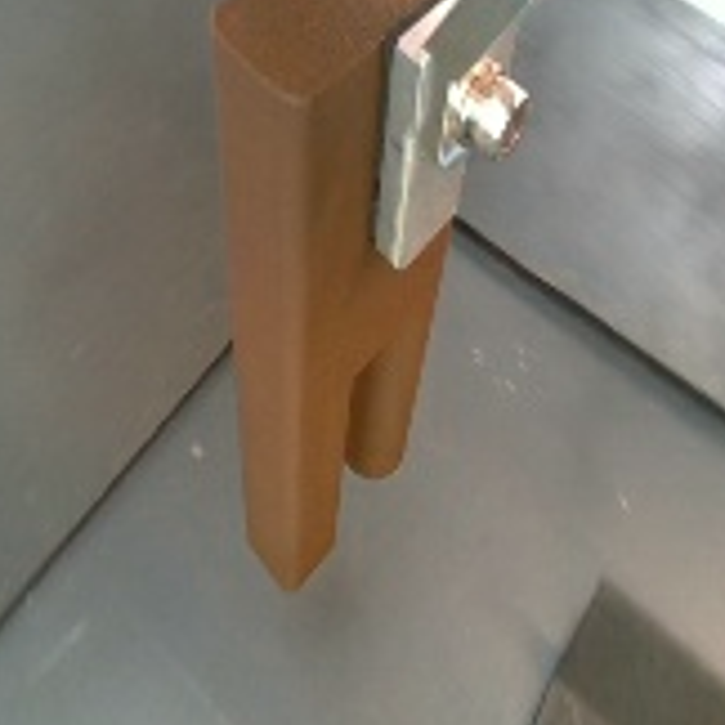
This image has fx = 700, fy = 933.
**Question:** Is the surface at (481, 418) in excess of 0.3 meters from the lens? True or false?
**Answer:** True.

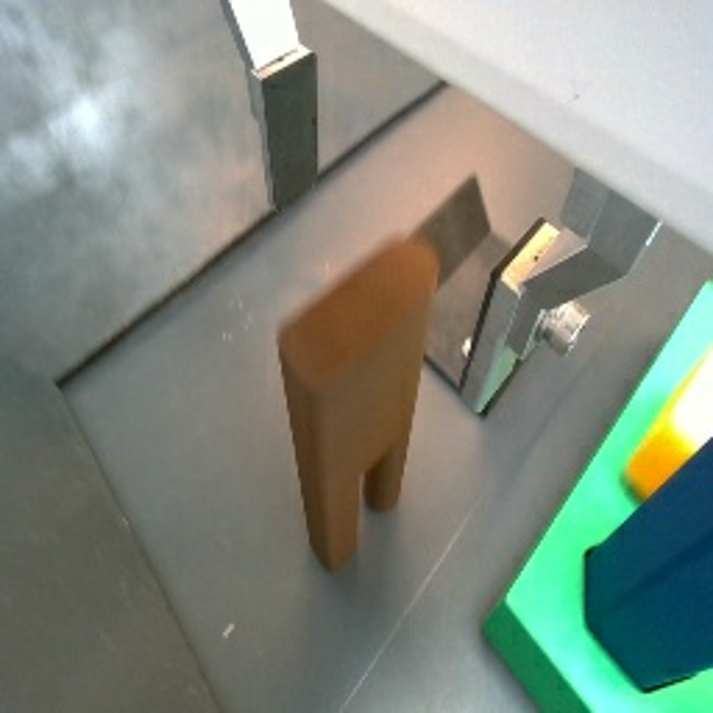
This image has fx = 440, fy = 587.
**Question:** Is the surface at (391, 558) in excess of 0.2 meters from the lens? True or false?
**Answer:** True.

